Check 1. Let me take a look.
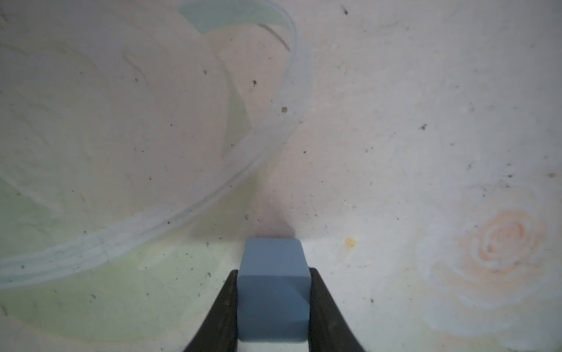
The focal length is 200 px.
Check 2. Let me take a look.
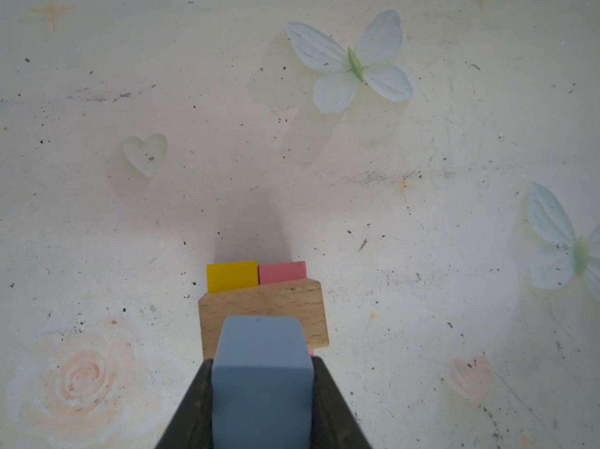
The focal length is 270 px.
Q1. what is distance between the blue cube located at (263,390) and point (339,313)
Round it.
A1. 14 centimeters

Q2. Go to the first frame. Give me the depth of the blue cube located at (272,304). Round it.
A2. 8 centimeters

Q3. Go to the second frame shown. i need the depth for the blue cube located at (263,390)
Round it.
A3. 8 centimeters

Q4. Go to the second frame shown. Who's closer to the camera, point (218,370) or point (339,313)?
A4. point (218,370)

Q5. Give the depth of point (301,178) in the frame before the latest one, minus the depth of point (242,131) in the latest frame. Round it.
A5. -11 centimeters

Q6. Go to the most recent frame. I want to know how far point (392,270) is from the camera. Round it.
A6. 23 centimeters

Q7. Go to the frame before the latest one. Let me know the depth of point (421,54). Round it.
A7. 10 centimeters

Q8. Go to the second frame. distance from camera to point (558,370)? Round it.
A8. 25 centimeters

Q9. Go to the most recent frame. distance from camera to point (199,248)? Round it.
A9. 20 centimeters

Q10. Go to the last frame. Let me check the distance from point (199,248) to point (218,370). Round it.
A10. 13 centimeters

